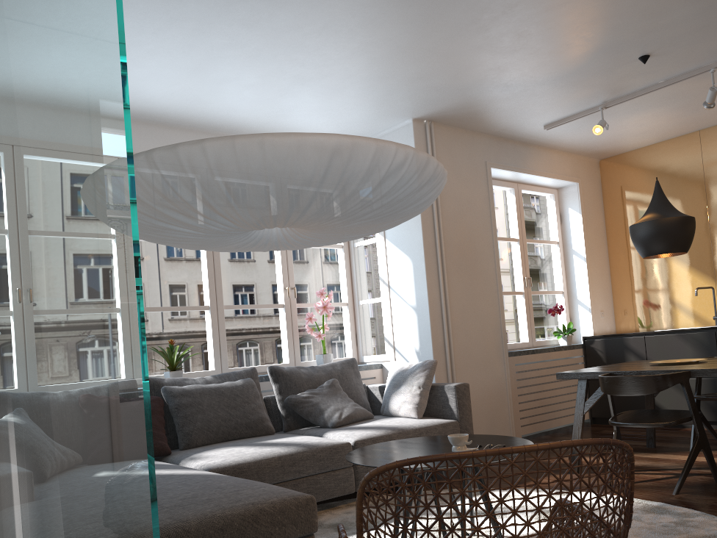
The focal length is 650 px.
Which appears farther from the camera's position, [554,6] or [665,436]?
[665,436]

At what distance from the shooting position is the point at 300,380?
15.4 ft

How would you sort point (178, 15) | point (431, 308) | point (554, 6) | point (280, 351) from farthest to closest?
point (280, 351) → point (431, 308) → point (554, 6) → point (178, 15)

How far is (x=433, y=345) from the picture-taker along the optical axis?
5.21 meters

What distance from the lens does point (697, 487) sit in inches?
143

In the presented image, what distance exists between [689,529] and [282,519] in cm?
189

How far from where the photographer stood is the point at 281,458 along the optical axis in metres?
3.52

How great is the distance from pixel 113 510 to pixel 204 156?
53.4 inches

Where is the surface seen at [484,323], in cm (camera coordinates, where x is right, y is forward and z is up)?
(110, 564, -48)

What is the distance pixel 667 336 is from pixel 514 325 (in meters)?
45.6

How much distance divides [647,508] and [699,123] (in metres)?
4.26

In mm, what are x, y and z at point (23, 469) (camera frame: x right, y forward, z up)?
(-695, 1317, -414)

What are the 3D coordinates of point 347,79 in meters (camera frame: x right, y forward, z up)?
(-0.07, 4.55, 1.28)

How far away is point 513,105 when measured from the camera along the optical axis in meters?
5.32

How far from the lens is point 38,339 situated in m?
1.20

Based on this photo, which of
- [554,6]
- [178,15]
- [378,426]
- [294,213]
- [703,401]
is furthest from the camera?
[703,401]

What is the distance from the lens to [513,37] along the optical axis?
4.14m

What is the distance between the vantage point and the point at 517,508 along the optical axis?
138 cm

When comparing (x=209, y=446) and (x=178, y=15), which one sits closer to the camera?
(x=178, y=15)

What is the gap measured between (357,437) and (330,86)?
7.92 ft

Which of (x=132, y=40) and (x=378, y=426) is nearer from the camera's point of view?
(x=132, y=40)

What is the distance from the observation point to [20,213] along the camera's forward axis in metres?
1.30

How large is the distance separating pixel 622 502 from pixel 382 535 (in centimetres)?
192
